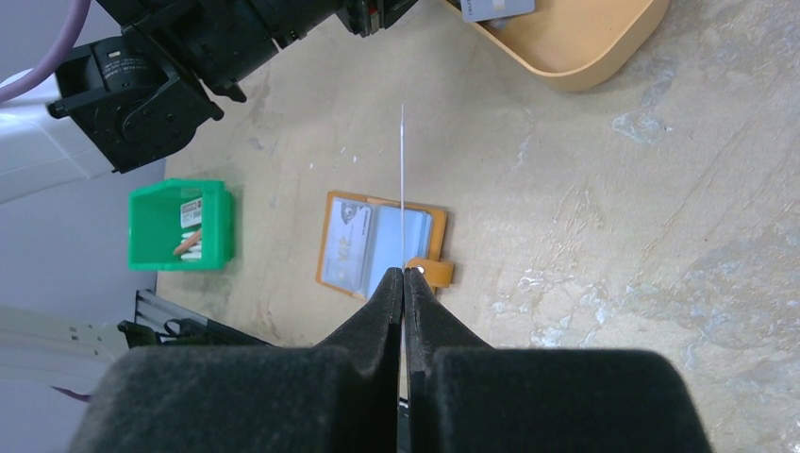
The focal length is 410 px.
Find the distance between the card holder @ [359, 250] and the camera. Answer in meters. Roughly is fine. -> approx. 0.42 meters
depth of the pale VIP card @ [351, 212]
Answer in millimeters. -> approx. 427 millimeters
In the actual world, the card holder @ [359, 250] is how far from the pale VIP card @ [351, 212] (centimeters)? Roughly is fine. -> approx. 4 centimeters
